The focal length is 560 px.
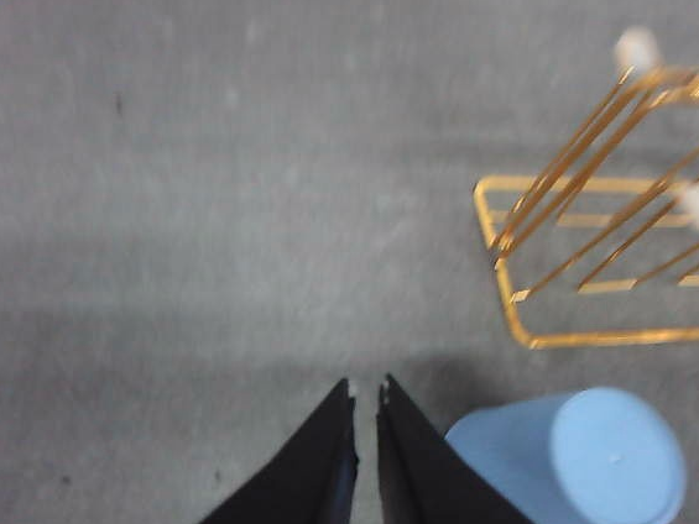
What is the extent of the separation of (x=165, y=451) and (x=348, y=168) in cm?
22.2

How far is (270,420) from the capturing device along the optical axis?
0.32 m

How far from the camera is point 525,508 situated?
24.1cm

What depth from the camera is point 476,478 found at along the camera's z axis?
0.08m

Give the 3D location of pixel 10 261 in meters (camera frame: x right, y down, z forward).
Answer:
(-0.198, 0.000, 0.337)

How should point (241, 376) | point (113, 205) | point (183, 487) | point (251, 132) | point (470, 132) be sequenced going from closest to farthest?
point (183, 487)
point (241, 376)
point (113, 205)
point (251, 132)
point (470, 132)

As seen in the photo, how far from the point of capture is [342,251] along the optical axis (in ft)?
1.24

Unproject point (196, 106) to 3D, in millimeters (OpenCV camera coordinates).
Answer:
(-111, -113, 412)

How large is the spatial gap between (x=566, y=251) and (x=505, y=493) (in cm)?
21.1

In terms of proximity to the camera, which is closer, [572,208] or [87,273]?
[87,273]

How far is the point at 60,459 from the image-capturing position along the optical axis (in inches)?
11.57

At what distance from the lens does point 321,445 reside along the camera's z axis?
0.10m

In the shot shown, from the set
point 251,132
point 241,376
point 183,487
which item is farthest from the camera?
point 251,132

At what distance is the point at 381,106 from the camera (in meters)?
0.44

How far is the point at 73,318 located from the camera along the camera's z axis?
0.33 m

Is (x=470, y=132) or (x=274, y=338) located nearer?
(x=274, y=338)

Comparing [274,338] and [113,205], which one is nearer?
[274,338]

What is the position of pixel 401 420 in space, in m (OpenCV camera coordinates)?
(0.010, 0.029, 0.103)

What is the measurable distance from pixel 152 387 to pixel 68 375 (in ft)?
0.15

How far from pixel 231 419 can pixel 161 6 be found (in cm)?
33.4

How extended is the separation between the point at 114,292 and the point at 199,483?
0.402ft

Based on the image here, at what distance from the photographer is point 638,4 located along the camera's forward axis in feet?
1.87

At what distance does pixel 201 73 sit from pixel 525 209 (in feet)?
0.85
